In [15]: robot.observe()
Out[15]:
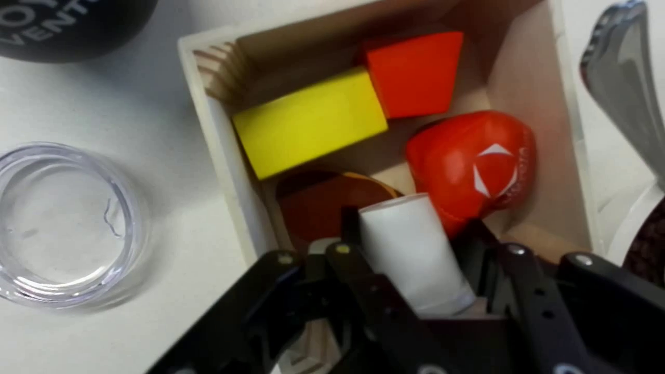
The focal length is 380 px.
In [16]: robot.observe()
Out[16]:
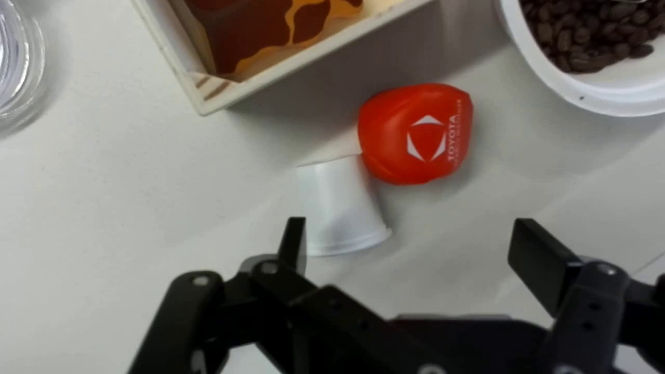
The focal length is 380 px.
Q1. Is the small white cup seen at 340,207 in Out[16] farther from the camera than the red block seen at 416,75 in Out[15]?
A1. Yes

